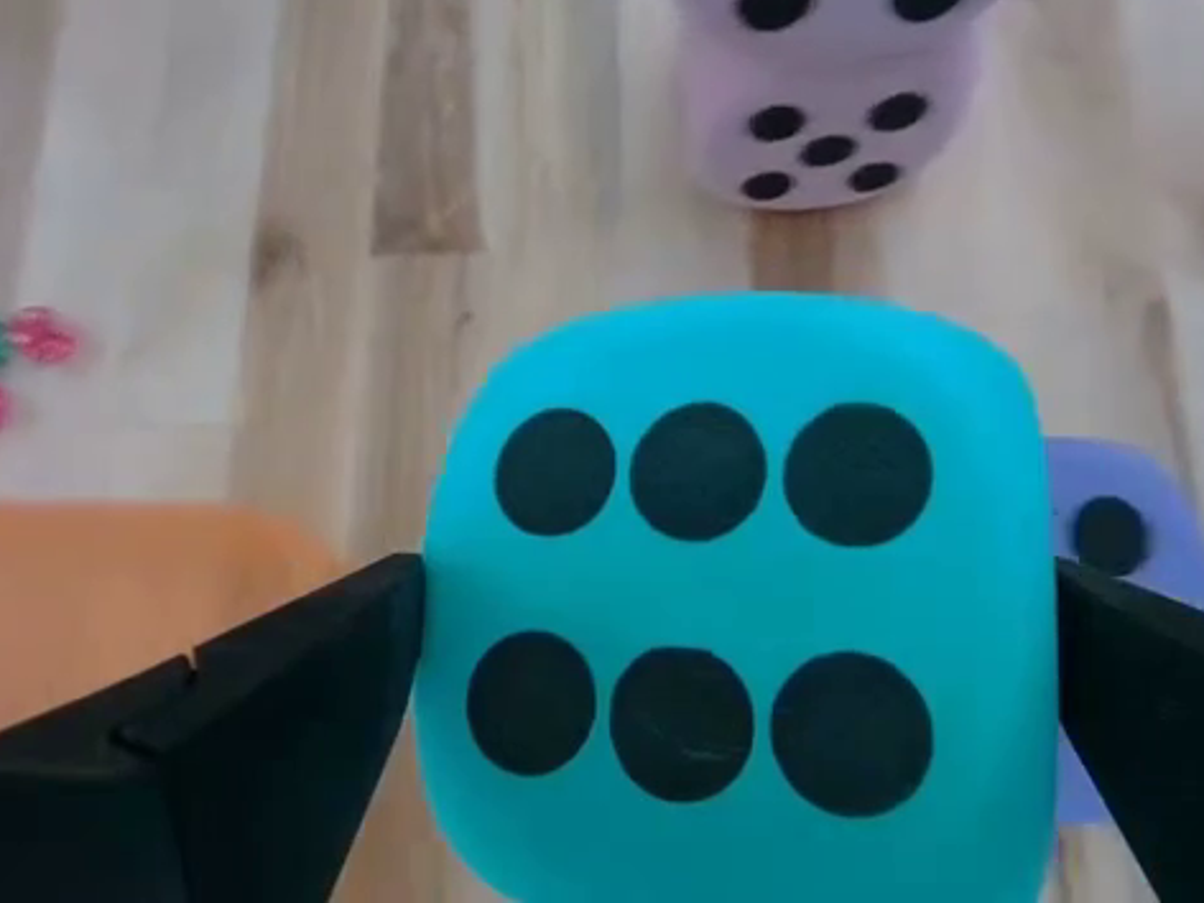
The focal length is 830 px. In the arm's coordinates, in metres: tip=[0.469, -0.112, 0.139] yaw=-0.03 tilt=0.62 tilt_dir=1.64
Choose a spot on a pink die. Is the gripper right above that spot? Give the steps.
Pink die: pixel (812, 136)
Spot straight below the gripper: (732, 590)
Gap right in the image ~ 0.027 m
Gap up in the image ~ 0.135 m
Image right, in the arm's axes = (cos(yaw), sin(yaw)) = (cos(-0.03), sin(-0.03)) = (1.000, -0.030)
Image up, in the arm's axes = (-sin(yaw), cos(yaw)) = (0.030, 1.000)
Move = gap right * image right + gap up * image up = 0.027 * (1.000, -0.030) + 0.135 * (0.030, 1.000) = (0.031, 0.134) m
Goal = tip + move = (0.469, -0.112) + (0.031, 0.134) = (0.500, 0.022) m
Distance to move = sqrt(0.031**2 + 0.134**2) = 0.138 m
Lined up (within 0.02 m)? 0.138 >= 0.02, so no
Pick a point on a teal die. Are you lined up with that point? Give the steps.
Teal die: pixel (738, 697)
Spot straight below the gripper: (732, 590)
Gap right in the image ~ -0.001 m
Gap up in the image ~ -0.013 m
Image right, in the arm's axes = (cos(yaw), sin(yaw)) = (cos(-0.03), sin(-0.03)) = (1.000, -0.030)
Image up, in the arm's axes = (-sin(yaw), cos(yaw)) = (0.030, 1.000)
Move = gap right * image right + gap up * image up = -0.001 * (1.000, -0.030) + (-0.013) * (0.030, 1.000) = (-0.001, -0.013) m
Goal = tip + move = (0.469, -0.112) + (-0.001, -0.013) = (0.468, -0.125) m
Distance to move = sqrt((-0.001)**2 + (-0.013)**2) = 0.013 m
Lined up (within 0.02 m)? 0.013 < 0.02, so yes
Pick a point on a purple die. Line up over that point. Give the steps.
Purple die: pixel (1128, 531)
Spot straight below the gripper: (732, 590)
Gap right in the image ~ 0.083 m
Gap up in the image ~ 0.019 m
Image right, in the arm's axes = (cos(yaw), sin(yaw)) = (cos(-0.03), sin(-0.03)) = (1.000, -0.030)
Image up, in the arm's axes = (-sin(yaw), cos(yaw)) = (0.030, 1.000)
Move = gap right * image right + gap up * image up = 0.083 * (1.000, -0.030) + 0.019 * (0.030, 1.000) = (0.084, 0.017) m
Goal = tip + move = (0.469, -0.112) + (0.084, 0.017) = (0.553, -0.095) m
Distance to move = sqrt(0.084**2 + 0.017**2) = 0.086 m
Already lined up (within 0.02 m)? 0.086 >= 0.02, so no
